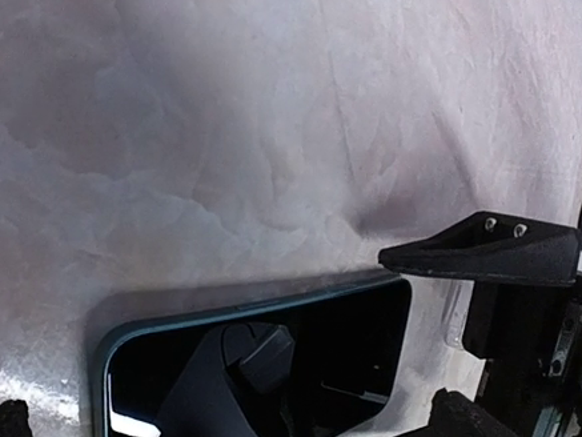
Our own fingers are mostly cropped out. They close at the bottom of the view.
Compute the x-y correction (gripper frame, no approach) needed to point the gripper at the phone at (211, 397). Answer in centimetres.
left: 0.5 / down: 3.1
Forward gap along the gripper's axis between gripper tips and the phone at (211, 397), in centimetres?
3.5
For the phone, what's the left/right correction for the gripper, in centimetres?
left: 0.5
